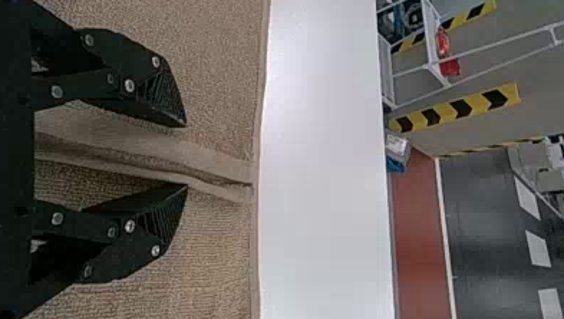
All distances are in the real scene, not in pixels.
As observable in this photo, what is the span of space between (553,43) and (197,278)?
2.021 m

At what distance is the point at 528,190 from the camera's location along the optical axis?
20.402 feet

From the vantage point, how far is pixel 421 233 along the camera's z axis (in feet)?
7.682

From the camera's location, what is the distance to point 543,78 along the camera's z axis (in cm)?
161.1

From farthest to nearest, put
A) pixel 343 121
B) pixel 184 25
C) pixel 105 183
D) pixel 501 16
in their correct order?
pixel 501 16 → pixel 343 121 → pixel 184 25 → pixel 105 183

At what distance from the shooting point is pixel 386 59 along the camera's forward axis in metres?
2.255

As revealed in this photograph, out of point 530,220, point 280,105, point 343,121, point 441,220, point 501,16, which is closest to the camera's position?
point 280,105

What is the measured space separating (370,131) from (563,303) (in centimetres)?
846.6

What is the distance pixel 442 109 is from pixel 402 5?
102.2 centimetres

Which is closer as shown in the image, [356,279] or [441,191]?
[356,279]

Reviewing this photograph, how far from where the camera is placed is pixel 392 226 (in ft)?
6.767

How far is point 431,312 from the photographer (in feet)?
7.258

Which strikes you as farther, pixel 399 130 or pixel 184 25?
pixel 399 130

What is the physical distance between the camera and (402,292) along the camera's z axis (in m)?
2.001

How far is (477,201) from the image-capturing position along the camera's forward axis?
11.548 ft

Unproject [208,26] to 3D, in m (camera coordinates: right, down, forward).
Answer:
(-0.059, -0.107, 0.250)

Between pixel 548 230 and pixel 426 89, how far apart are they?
291.36 inches

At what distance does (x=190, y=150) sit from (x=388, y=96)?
2146mm

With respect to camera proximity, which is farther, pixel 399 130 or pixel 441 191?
pixel 441 191

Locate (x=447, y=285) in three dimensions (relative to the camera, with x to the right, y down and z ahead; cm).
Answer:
(134.4, 102.2, 248.4)

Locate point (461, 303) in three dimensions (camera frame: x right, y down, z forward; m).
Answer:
(1.540, 1.238, 2.613)

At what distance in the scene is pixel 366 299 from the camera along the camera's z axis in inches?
13.26

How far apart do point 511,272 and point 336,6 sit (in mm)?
4914
